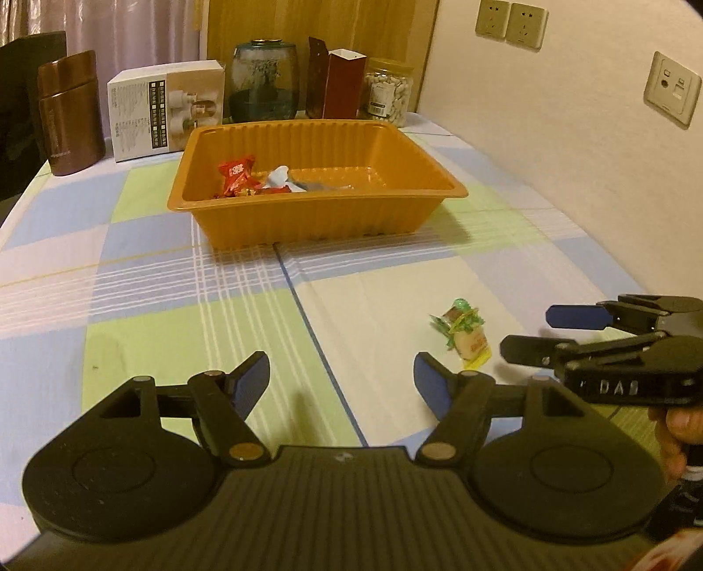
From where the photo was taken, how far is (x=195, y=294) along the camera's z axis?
0.819 ft

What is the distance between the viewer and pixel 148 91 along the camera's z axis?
0.359 metres

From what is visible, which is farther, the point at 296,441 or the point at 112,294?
the point at 112,294

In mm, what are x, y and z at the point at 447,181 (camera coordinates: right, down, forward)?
(107, -99, 314)

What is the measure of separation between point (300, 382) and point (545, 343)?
15.7 cm

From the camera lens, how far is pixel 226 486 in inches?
1.92

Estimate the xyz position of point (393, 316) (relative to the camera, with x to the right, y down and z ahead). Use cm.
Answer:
(4.1, 3.0, 26.0)

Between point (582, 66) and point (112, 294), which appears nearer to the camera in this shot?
point (112, 294)

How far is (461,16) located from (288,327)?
28.93 inches

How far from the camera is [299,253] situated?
0.991ft

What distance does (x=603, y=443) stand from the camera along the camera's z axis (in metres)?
0.049

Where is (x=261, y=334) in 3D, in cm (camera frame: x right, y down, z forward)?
(-5.9, 4.1, 23.1)

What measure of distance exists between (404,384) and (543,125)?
519mm

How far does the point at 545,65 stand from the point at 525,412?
60.4 cm

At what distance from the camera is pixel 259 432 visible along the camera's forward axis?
17.8cm

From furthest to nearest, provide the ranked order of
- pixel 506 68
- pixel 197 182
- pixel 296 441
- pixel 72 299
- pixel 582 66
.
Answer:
pixel 506 68
pixel 582 66
pixel 197 182
pixel 72 299
pixel 296 441

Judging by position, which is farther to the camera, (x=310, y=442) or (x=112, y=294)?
(x=112, y=294)

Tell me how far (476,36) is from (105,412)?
0.779 metres

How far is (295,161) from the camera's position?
16.53 inches

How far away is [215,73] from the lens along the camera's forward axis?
39.0 centimetres

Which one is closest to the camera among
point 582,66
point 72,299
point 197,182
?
point 72,299

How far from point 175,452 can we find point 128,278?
25.2 cm

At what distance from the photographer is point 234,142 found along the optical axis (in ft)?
1.250
